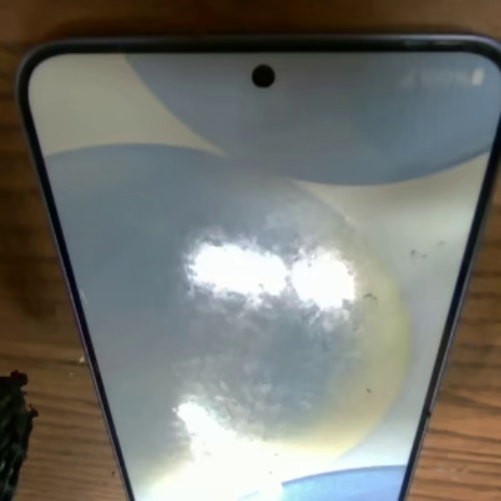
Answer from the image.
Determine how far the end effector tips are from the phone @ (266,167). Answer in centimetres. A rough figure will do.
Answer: Something like 5 cm.
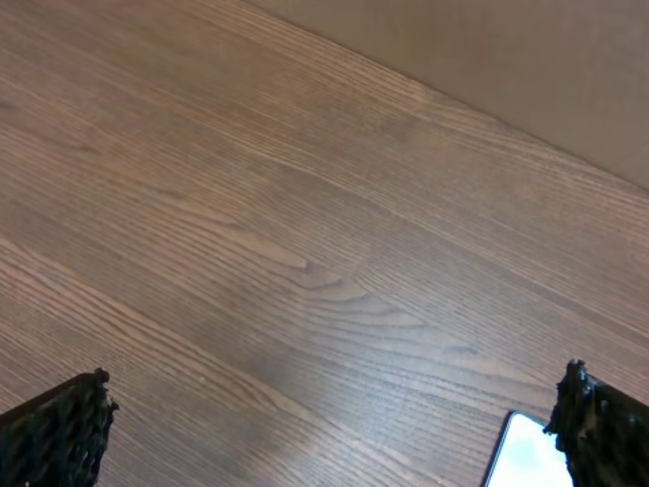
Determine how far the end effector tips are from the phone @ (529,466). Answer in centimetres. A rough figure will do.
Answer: Something like 39 cm.
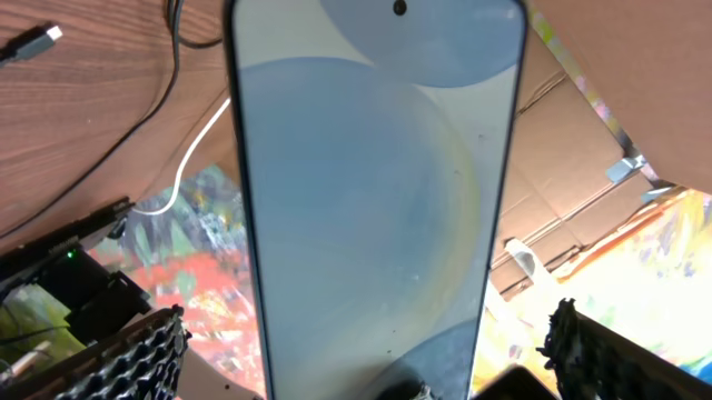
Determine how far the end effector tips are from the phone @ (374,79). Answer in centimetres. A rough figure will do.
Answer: Something like 6 cm.
